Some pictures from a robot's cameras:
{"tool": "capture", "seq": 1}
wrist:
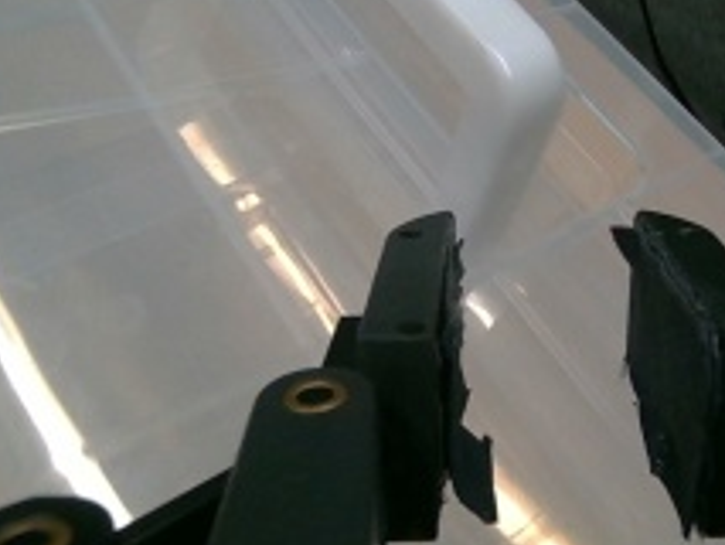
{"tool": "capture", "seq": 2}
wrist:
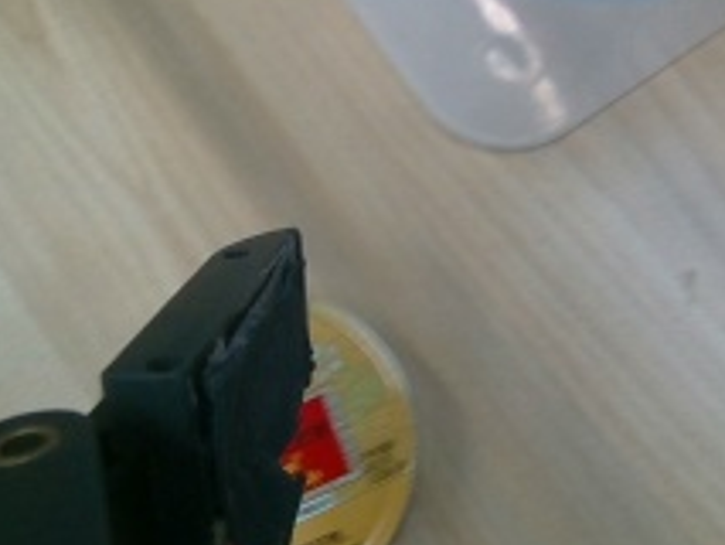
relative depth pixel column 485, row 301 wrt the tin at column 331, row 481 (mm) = 32
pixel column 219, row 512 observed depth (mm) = 74
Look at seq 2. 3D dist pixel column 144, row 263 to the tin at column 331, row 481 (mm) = 76
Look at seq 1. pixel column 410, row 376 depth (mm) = 76
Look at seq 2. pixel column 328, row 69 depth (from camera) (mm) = 203
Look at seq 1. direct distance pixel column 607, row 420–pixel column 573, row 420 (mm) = 17
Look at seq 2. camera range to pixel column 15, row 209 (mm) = 200
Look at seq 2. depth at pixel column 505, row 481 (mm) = 184
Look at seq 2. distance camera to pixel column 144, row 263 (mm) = 196
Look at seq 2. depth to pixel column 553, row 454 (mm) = 184
